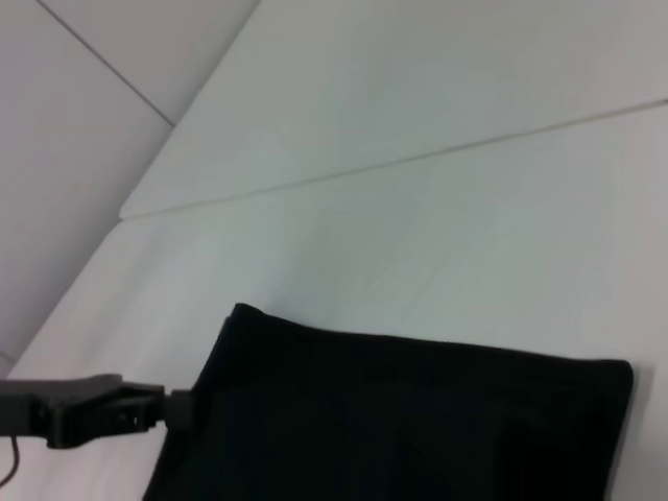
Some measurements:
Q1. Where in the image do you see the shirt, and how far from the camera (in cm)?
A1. (397,419), 31.4 cm

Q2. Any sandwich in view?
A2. no

